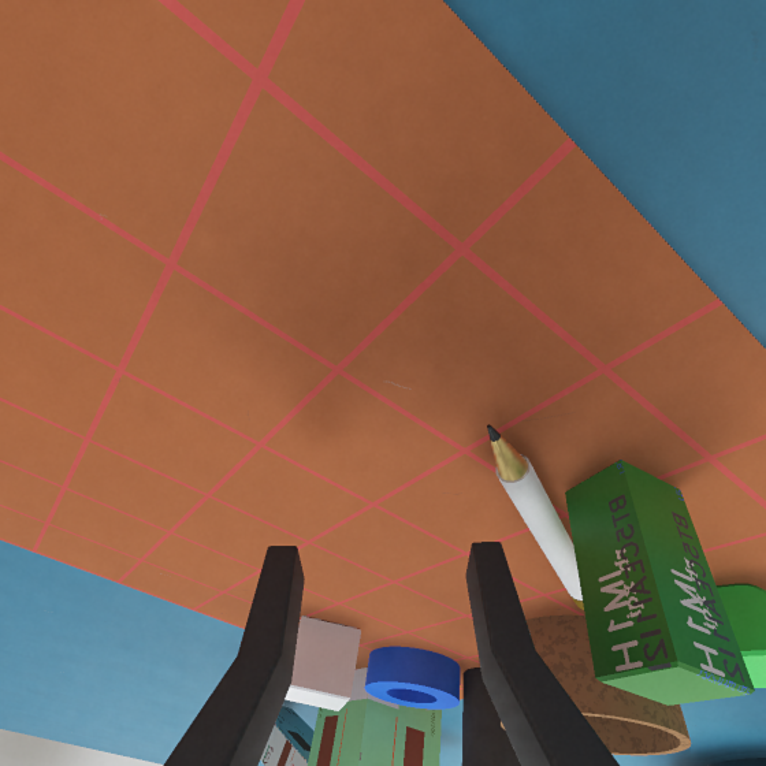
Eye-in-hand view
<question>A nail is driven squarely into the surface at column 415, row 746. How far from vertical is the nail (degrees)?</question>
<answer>90</answer>
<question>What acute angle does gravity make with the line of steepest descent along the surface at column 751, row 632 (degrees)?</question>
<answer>0</answer>
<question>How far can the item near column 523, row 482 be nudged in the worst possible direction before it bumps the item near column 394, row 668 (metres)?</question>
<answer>0.127</answer>
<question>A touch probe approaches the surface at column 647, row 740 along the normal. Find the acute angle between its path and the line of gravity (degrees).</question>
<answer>89</answer>
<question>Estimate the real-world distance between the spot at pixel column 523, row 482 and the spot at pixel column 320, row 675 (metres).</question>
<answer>0.190</answer>
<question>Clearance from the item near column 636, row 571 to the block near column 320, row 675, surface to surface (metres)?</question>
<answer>0.177</answer>
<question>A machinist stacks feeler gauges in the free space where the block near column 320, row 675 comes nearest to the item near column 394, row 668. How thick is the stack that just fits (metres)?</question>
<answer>0.015</answer>
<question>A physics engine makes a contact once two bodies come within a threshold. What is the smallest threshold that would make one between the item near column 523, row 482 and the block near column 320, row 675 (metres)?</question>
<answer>0.132</answer>
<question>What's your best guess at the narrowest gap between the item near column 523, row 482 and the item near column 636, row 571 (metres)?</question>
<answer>0.004</answer>
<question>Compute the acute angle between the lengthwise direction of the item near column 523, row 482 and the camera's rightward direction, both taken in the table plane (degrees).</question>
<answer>61</answer>
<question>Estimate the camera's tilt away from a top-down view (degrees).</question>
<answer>45</answer>
